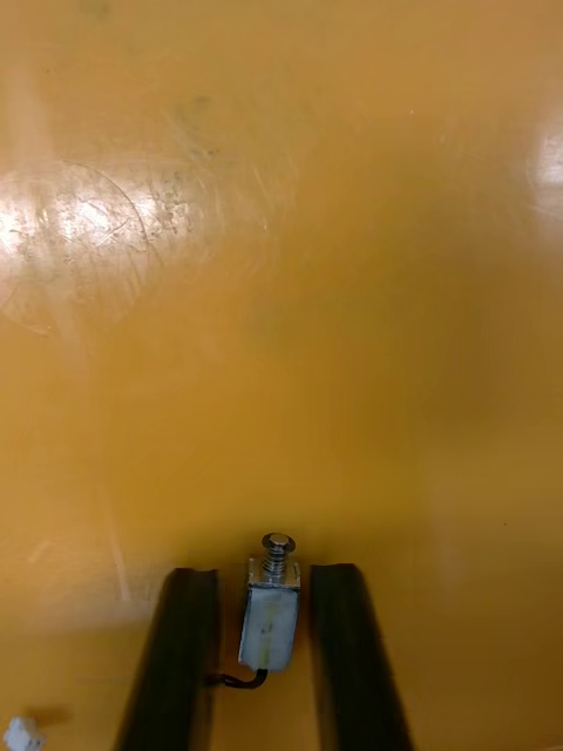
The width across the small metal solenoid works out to 1.0 cm.
